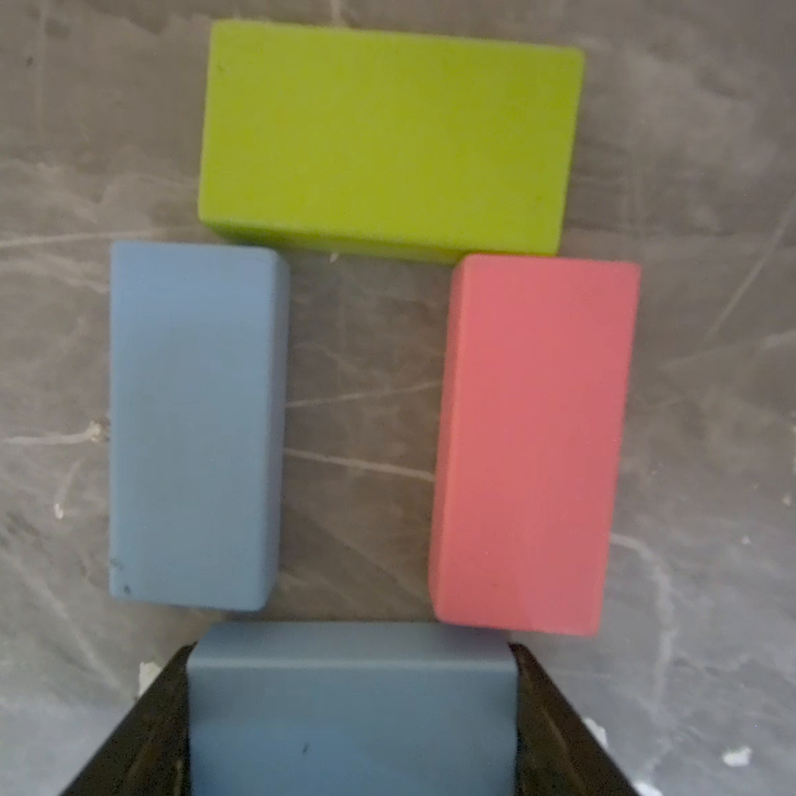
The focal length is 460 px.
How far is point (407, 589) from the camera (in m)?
0.092
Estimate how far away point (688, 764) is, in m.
0.093
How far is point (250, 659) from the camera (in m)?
0.078
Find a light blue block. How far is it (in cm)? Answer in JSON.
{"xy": [197, 426], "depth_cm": 7.7}
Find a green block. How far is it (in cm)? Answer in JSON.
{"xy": [386, 138], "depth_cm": 7.1}
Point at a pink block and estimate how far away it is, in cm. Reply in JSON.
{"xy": [536, 445], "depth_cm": 7.5}
